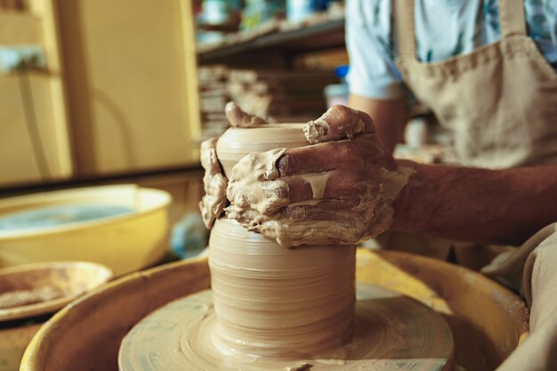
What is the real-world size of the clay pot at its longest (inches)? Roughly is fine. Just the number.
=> 8
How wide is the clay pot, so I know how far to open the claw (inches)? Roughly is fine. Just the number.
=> 5
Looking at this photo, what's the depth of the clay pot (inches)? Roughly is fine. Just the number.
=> 26
